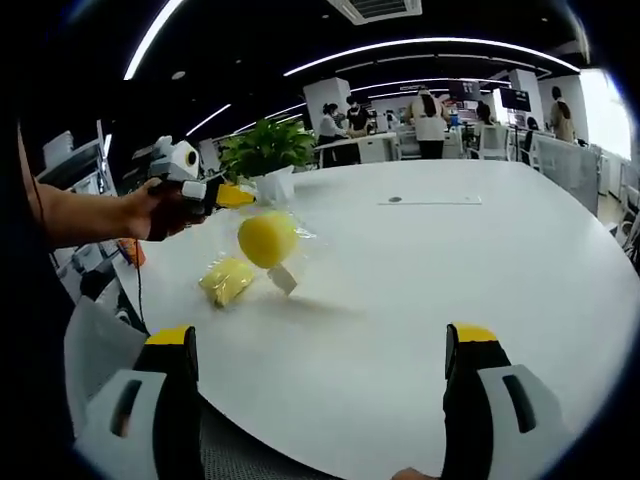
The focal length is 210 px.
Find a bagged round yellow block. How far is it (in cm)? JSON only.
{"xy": [267, 240], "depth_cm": 24.7}
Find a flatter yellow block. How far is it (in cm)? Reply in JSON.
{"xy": [227, 279], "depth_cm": 35.3}
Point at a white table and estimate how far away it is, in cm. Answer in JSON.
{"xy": [421, 300], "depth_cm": 25.1}
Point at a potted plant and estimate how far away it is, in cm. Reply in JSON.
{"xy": [262, 152], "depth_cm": 67.2}
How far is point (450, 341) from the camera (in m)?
0.082
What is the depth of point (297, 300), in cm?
31.5
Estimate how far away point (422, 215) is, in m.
0.451
